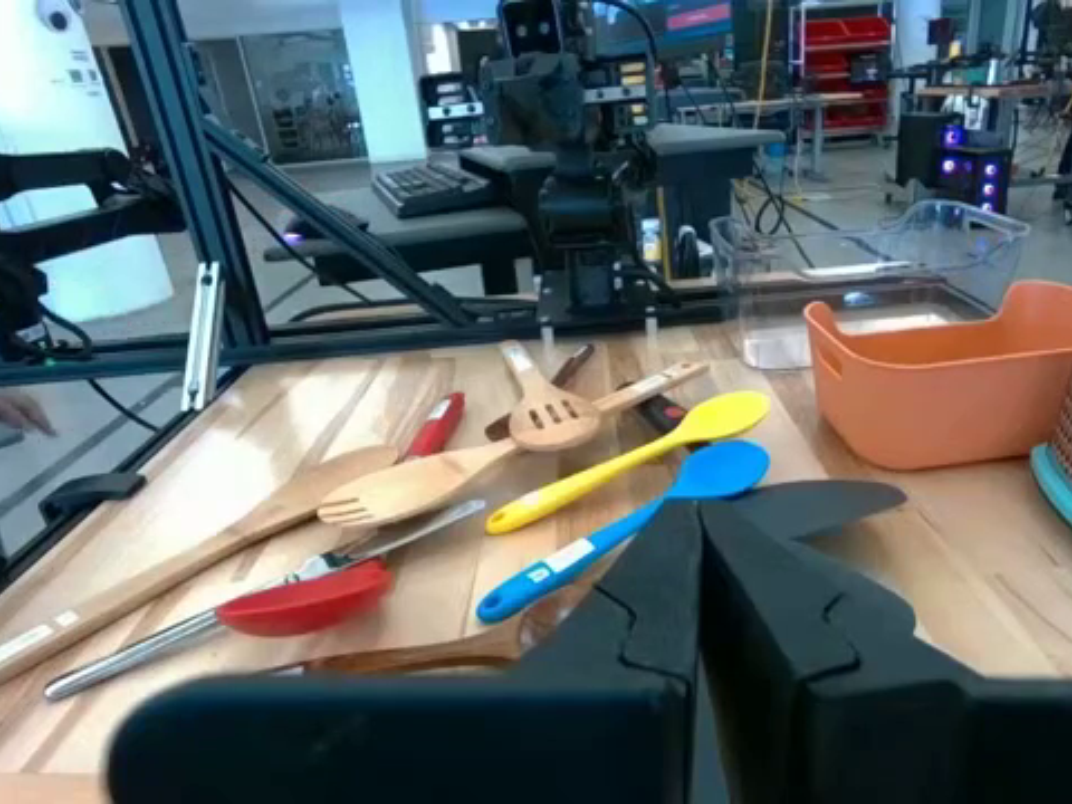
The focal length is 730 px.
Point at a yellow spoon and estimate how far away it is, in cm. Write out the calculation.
Location: (729, 414)
Opposite edges: (486, 518), (767, 397)
Apparent span = sqrt((767 - 486)^2 + (518 - 397)^2) = 306 px
True span: about 20.0 cm
Distance = focal length * true span / apparent span = 730 * 20.0 / 306 = 47.7 cm
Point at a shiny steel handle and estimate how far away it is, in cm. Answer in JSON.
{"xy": [128, 651], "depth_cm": 35.1}
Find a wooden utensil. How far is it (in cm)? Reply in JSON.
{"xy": [554, 420], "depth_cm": 49.1}
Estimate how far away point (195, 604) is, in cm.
39.1
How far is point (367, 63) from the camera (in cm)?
468.7
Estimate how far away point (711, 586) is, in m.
0.085
